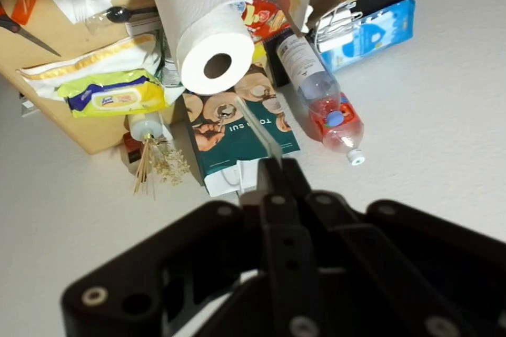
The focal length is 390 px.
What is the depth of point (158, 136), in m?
0.950
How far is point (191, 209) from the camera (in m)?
0.919
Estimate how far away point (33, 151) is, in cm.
114.1
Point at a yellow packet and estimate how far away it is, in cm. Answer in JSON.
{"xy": [114, 93], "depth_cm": 84.5}
